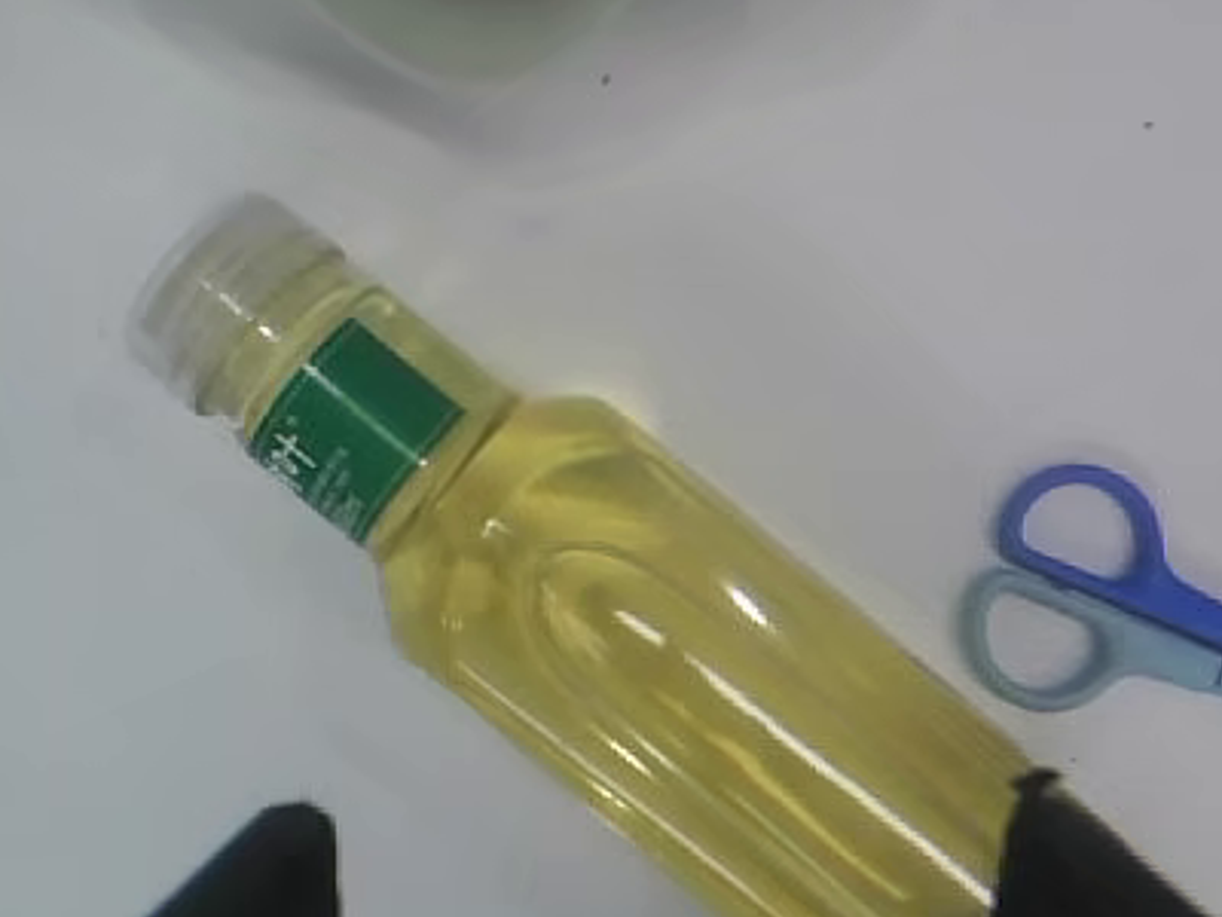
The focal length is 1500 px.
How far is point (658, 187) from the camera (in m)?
0.317
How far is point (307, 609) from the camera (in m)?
0.315
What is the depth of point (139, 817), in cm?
31.4
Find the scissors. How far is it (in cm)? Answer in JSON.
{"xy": [1156, 625], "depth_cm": 31.7}
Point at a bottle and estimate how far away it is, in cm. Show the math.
Position in the image: (578, 585)
Opposite edges: (514, 742), (719, 499)
Size in the image = √((719 - 514)² + (742 - 499)²) = 318 px
Physical size ≈ 5.7 cm
Depth = focal length · physical size / size in the image = 1500 · 5.7 / 318 = 26.9 cm
